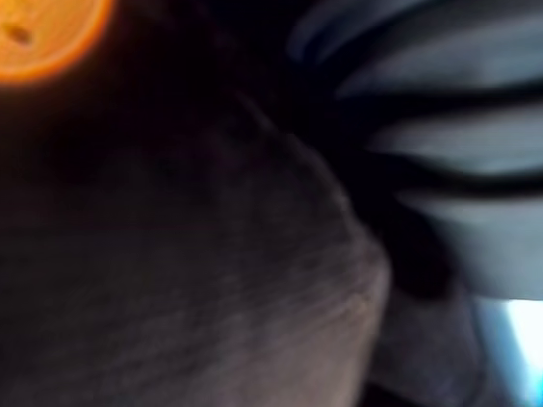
depth from camera for point (22, 127)
A rough figure will do. 3 inches
Does point (500, 69) lie farther from the camera than point (116, 330)? (yes/no) No
Give the depth of point (277, 349) relative to the camera. A rough figure will do. 3 inches
point (111, 340) further than 4 inches from cam
(yes/no) No
dist point (22, 127) to point (111, 340)? A rough figure will do. 2 inches
